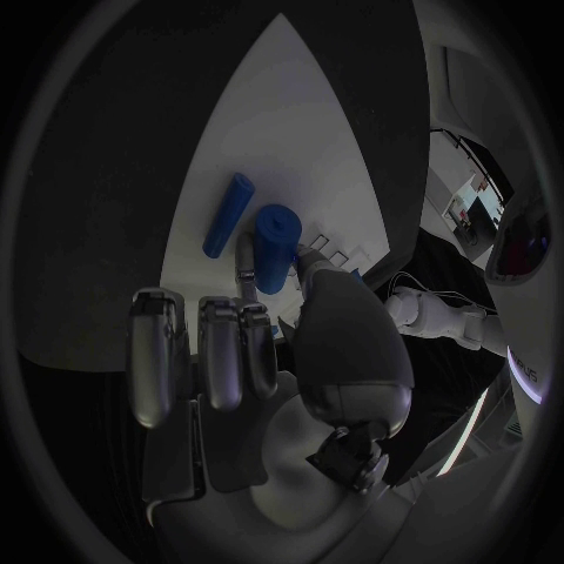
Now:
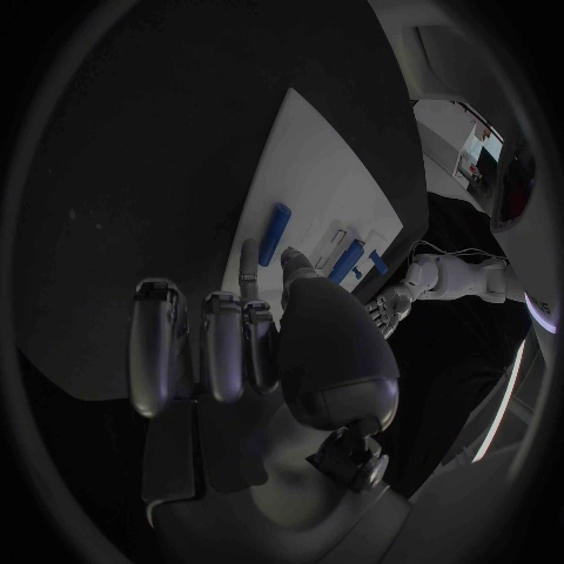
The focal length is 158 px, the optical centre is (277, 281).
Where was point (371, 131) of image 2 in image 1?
[381, 125]
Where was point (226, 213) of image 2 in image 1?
[167, 175]
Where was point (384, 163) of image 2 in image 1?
[387, 172]
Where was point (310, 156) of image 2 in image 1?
[297, 123]
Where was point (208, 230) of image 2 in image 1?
[144, 196]
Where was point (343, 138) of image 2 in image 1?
[346, 116]
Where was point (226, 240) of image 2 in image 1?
[167, 214]
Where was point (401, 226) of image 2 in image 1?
[388, 249]
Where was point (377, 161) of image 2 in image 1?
[380, 166]
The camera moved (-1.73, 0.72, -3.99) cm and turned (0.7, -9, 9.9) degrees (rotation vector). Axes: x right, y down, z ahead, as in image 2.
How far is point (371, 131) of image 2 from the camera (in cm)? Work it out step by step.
Match in image 1: (381, 125)
Lens distortion: too large to triangulate
Estimated depth ≈ 11.8 cm
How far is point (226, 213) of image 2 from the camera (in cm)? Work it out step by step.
Match in image 1: (167, 175)
Lens distortion: too large to triangulate
Estimated depth ≈ 12.1 cm
